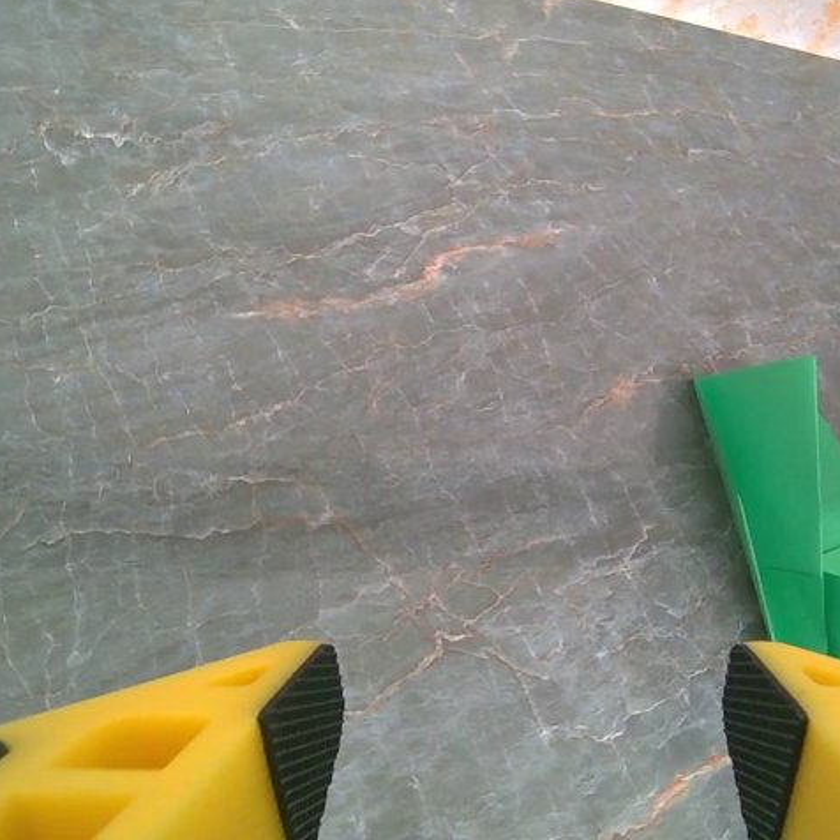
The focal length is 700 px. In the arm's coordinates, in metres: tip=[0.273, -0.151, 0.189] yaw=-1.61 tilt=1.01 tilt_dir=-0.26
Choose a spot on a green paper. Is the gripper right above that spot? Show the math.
Green paper: at (805, 512)
Going straight down, the gripper lands at: (371, 761)
Gap right in the picture ≈ 0.170 m
Gap up in the picture ≈ 0.099 m
Picture right, in the arm's axes = (cos(yaw), sin(yaw)) = (cos(-1.61), sin(-1.61)) = (-0.039, -0.999)
Picture up, in the arm's axes = (-sin(yaw), cos(yaw)) = (0.999, -0.039)
Move = gap right · picture right + gap up · picture up = 0.170 · (-0.039, -0.999) + 0.099 · (0.999, -0.039) = (0.092, -0.174) m
Goal = tip + move = (0.273, -0.151) + (0.092, -0.174) = (0.365, -0.325) m
Distance to move = √(0.092² + (-0.174)²) = 0.197 m
Lined up (within 0.02 m)? 0.197 ≥ 0.02, so no
